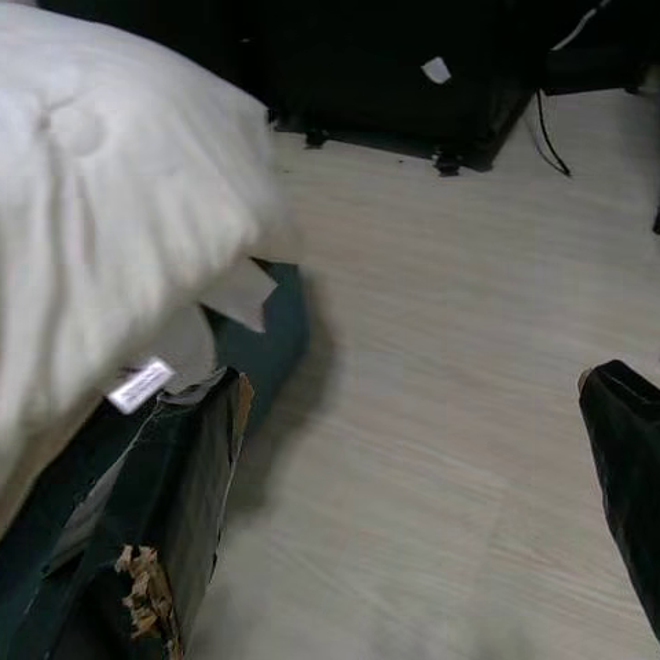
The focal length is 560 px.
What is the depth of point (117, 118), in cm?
37.3
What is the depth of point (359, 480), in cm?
66.6
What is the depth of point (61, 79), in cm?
37.6
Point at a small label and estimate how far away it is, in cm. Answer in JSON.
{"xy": [143, 378], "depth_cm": 35.5}
